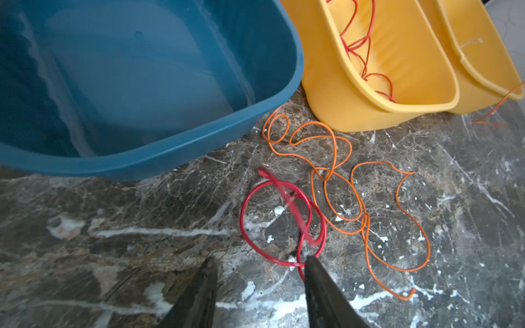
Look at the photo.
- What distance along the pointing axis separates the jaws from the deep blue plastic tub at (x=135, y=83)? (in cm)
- That'd be 9.2 centimeters.
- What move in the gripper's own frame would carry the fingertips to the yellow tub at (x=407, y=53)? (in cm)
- It's 18.7 centimeters right, 9.9 centimeters up and 19.8 centimeters forward.
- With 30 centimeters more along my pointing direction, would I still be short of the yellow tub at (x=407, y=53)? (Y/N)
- N
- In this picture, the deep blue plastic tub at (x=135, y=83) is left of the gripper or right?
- Pretty sure it's left.
